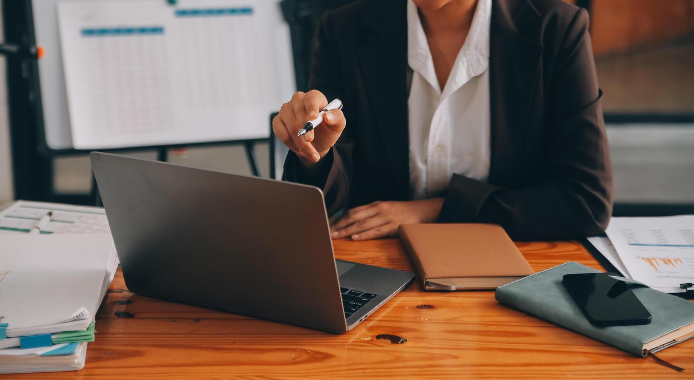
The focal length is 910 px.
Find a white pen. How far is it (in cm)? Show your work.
Location: (320, 116)
Endpoints: (297, 135), (340, 100)
Span in pixels = sqrt((340 - 297)**2 + (135 - 100)**2) = 55 px
Actual span ~ 7.6 cm
Distance from the camera = focal length * actual span / span in pixels = 910 * 7.6 / 55 = 125.7 cm
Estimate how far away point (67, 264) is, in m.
1.177
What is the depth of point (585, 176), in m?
1.451
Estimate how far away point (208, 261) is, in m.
1.087
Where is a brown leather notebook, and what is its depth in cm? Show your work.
Location: (462, 256)
Endpoints: (402, 243), (531, 268)
Span in pixels = sqrt((531 - 402)**2 + (268 - 243)**2) = 131 px
Actual span ~ 17.7 cm
Distance from the camera = focal length * actual span / span in pixels = 910 * 17.7 / 131 = 123.0 cm
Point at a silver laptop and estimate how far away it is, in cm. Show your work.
Location: (234, 244)
Endpoints: (101, 191), (386, 299)
Span in pixels = sqrt((386 - 101)**2 + (299 - 191)**2) = 305 px
Actual span ~ 36.0 cm
Distance from the camera = focal length * actual span / span in pixels = 910 * 36.0 / 305 = 107.4 cm
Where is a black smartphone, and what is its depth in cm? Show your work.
Location: (606, 299)
Endpoints: (563, 278), (649, 322)
Span in pixels = sqrt((649 - 563)**2 + (322 - 278)**2) = 97 px
Actual span ~ 11.6 cm
Distance from the camera = focal length * actual span / span in pixels = 910 * 11.6 / 97 = 108.8 cm
